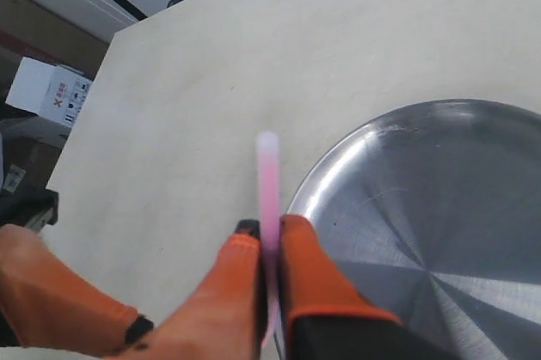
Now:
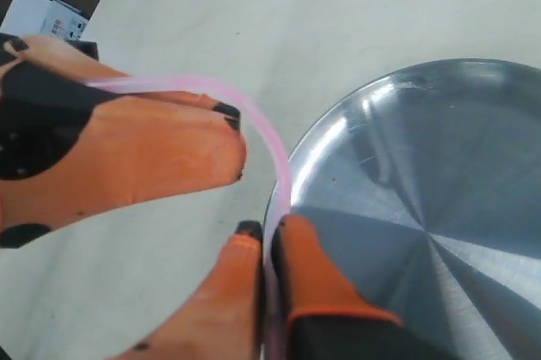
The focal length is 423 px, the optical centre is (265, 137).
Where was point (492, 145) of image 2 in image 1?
[479, 181]
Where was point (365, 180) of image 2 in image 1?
[364, 223]
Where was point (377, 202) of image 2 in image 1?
[378, 244]
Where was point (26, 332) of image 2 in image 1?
out of view
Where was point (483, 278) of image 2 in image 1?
[487, 313]
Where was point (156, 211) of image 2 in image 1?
[164, 269]
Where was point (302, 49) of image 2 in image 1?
[292, 98]
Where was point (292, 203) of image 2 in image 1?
hidden
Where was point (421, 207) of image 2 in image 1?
[420, 246]
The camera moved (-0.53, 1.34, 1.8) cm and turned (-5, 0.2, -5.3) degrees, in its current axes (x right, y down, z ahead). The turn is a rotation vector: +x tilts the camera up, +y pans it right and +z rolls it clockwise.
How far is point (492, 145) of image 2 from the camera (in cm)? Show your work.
Same point in image 1: (479, 181)
Lens distortion: small
Without the rotation = (479, 181) rotated by (5, -0.2, 5.3) degrees = (472, 163)
Shift in x = 472 - 492 = -20 px
Pixels from centre = 472 - 265 = 207 px
Depth = (focal length · move right - pixels from centre · move ahead) / shift = (423 · (-0.53) - 207 · 1.8) / (-20) = (-224.19 - 372.6) / (-20) = -596.79 / (-20) = 29.8 cm
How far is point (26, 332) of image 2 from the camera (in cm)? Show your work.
Same point in image 1: out of view, so can't triangulate
Estimated depth ≈ 58.8 cm
